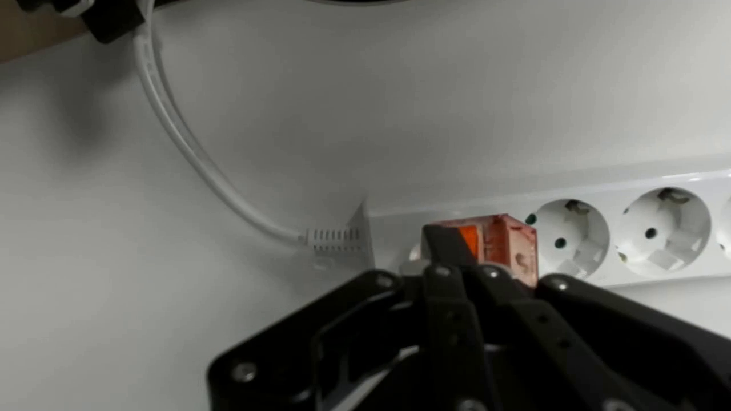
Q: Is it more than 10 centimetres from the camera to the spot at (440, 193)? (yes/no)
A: Yes.
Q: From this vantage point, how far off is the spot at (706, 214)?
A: Roughly 18.5 centimetres.
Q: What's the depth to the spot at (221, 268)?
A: Roughly 23.4 centimetres.
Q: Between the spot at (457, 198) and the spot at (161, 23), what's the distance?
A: Roughly 16.7 centimetres.
